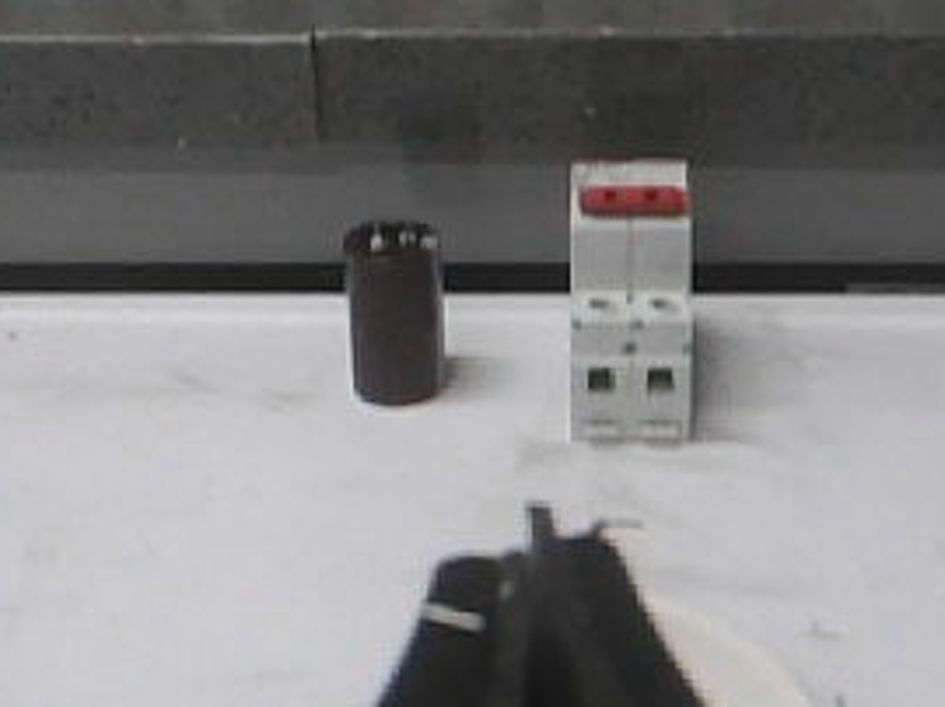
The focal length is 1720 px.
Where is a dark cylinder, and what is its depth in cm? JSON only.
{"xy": [393, 274], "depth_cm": 51.6}
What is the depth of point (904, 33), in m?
0.55
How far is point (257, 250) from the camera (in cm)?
61.5
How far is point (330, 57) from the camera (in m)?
0.57
